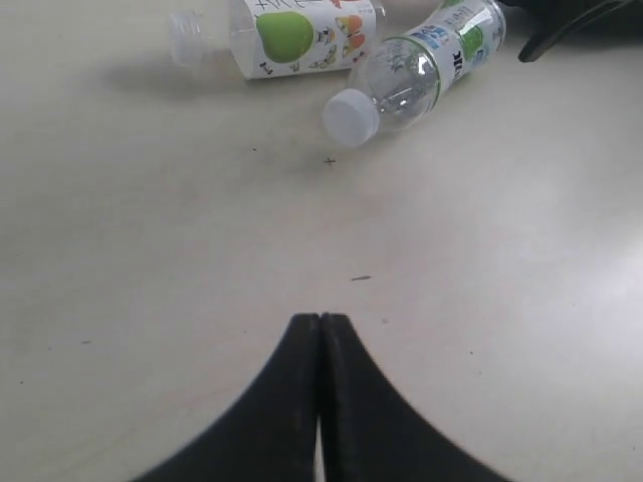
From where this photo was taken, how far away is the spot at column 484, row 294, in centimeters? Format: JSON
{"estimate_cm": 33.5}

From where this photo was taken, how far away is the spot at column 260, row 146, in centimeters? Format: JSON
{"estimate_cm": 38.5}

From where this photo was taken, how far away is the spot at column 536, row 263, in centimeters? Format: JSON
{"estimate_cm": 36.1}

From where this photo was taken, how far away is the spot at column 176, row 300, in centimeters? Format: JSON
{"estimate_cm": 29.3}

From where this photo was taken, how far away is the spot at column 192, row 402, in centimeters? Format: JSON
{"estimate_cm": 25.9}

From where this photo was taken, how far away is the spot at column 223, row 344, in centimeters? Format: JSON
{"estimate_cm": 28.1}

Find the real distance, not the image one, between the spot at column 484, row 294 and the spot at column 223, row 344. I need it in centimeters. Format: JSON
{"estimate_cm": 17.6}

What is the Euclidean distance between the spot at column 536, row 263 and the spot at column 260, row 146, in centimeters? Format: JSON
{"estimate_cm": 22.3}

